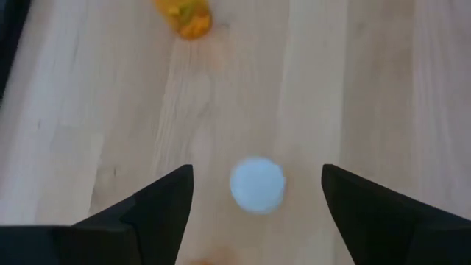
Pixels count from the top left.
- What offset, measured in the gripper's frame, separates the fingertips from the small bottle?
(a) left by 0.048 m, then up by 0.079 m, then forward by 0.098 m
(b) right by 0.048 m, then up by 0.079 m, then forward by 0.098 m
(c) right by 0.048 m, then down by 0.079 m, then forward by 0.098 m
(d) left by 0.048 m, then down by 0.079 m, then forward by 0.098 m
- a
